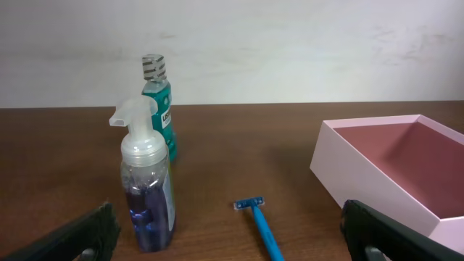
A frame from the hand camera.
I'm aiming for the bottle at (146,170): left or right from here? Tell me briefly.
My answer: left.

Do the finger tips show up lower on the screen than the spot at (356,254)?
No.

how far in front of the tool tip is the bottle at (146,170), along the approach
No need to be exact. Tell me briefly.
Close to 106mm.

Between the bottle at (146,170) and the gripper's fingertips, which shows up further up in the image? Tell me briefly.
The bottle at (146,170) is further up in the image.

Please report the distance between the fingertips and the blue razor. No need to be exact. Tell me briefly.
Estimated at 233mm.

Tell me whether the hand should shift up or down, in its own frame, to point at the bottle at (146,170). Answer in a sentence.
It's down in the gripper's frame.

